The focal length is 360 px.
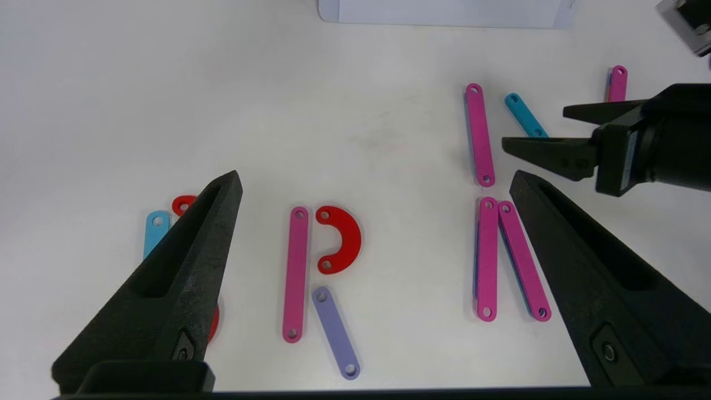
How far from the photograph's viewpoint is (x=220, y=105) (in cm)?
39.3

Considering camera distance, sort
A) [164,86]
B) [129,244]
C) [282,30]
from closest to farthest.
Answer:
1. [129,244]
2. [164,86]
3. [282,30]

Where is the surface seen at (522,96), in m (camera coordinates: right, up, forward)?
(0.220, 0.129, 0.457)

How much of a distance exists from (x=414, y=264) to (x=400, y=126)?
15.9 cm

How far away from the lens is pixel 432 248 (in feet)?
1.240

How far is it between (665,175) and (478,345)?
0.724ft

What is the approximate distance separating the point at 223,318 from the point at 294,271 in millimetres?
77

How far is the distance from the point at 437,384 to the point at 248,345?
182mm

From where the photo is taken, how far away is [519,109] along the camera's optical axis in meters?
0.443

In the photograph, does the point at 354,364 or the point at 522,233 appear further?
the point at 522,233

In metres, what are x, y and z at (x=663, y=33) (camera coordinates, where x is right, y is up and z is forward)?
(0.465, 0.244, 0.530)

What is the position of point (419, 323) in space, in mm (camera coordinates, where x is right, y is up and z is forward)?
(67, -125, 353)

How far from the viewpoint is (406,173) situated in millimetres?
400

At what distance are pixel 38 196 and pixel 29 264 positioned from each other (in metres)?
0.064

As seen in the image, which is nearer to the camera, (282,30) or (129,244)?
(129,244)

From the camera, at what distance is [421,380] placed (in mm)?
338

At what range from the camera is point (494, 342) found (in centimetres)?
35.8

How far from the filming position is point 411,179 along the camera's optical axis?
399mm

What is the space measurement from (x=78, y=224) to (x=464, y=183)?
15.55 inches

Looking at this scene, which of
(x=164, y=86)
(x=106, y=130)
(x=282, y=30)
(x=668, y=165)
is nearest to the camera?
(x=668, y=165)

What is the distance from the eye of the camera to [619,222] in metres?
0.420

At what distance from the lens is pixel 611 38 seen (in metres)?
0.513
